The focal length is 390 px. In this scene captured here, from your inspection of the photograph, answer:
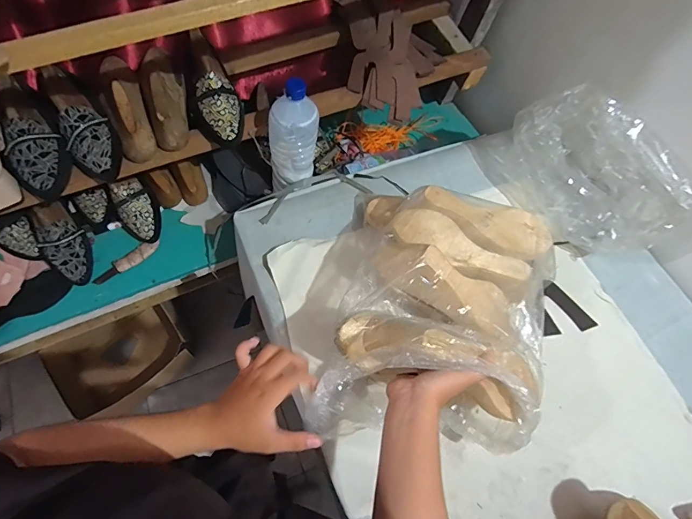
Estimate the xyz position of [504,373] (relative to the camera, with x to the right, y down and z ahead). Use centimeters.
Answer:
(17.3, 12.8, 46.2)

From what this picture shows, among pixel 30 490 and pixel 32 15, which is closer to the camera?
pixel 30 490

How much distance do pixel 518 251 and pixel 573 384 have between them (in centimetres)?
23.4

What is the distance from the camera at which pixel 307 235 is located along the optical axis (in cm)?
68.4

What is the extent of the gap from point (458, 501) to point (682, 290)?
55.4 cm

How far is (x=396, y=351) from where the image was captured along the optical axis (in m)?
0.42

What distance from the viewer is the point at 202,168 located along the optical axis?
0.85 m

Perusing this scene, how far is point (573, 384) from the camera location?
0.66 m

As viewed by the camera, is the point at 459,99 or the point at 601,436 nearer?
the point at 601,436

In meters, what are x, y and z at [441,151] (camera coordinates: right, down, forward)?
(0.187, -0.216, 0.813)

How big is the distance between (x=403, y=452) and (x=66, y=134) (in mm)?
663

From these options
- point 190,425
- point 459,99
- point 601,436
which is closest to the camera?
point 190,425

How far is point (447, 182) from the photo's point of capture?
30.20 inches

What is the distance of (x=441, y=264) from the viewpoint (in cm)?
53.6

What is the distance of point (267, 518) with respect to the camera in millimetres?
417

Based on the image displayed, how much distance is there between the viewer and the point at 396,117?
0.80 meters

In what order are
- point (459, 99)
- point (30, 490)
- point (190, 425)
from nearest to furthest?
point (30, 490) < point (190, 425) < point (459, 99)

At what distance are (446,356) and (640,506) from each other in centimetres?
38.4

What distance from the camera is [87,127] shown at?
571 millimetres

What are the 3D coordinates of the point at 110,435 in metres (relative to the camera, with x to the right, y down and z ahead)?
(-0.237, 0.177, 0.367)

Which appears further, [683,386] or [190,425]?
[683,386]

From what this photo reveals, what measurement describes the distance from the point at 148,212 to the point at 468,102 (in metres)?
0.82

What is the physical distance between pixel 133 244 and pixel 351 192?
46.5 centimetres
